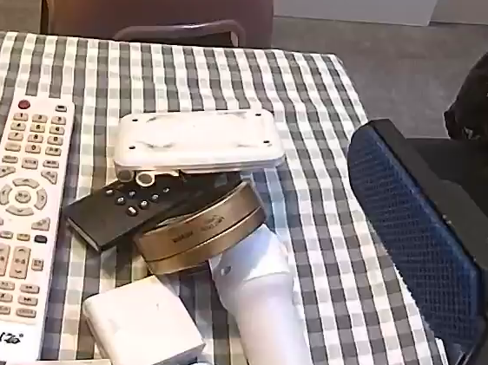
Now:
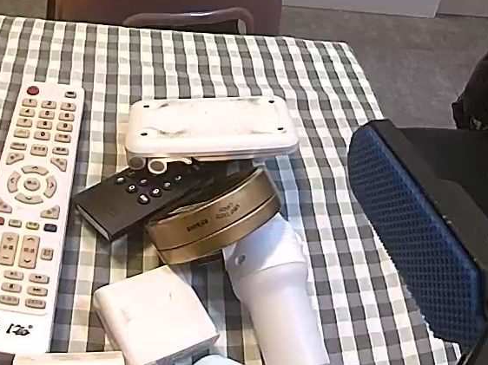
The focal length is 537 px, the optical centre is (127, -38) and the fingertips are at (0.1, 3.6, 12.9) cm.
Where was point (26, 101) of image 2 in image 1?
[17, 115]
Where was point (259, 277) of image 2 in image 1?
[245, 288]
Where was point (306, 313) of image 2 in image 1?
[291, 322]
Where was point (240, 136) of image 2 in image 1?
[227, 149]
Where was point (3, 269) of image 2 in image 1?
out of view
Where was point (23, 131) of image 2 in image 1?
[14, 144]
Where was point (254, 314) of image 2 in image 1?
[241, 323]
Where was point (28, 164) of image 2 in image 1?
[19, 177]
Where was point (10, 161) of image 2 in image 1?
[2, 174]
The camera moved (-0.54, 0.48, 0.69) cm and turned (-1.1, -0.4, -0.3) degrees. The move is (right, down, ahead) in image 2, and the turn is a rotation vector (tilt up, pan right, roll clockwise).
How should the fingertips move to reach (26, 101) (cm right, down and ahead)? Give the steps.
Match in image 1: (17, 115)
Lens distortion: small
Corrected for the turn = (17, 115) rotated by (1.1, 0.4, 0.3) degrees = (21, 103)
Shift in x = 21 - 26 = -5 px, too small to triangulate
Depth ~ 37.8 cm
Right of the camera ~ -7.4 cm
Down from the camera ~ 10.2 cm
Offset = (right, down, depth) - fingertips = (-7.4, 10.2, 37.8) - (0.1, 3.6, 12.9) = (-7.5, 6.6, 24.9) cm
Between the fingers? no
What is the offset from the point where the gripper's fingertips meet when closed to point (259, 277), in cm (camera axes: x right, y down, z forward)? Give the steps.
Match in image 1: (245, 288)
Lens distortion: too large to triangulate
Depth ~ 24.3 cm
Right of the camera ~ 7.0 cm
Down from the camera ~ 16.8 cm
Offset = (right, down, depth) - fingertips = (7.0, 16.8, 24.3) - (0.1, 3.6, 12.9) = (6.9, 13.2, 11.4) cm
Between the fingers? no
